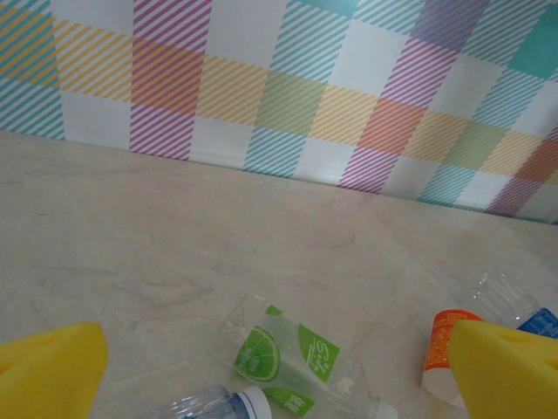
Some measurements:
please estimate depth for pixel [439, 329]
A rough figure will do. 0.36 m
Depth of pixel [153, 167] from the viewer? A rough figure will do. 0.50 m
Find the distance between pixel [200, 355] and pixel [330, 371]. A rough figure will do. 0.12 m
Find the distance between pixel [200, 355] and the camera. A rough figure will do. 0.31 m
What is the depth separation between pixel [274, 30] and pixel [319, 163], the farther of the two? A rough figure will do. 0.15 m
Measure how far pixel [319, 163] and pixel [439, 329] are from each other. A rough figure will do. 0.32 m
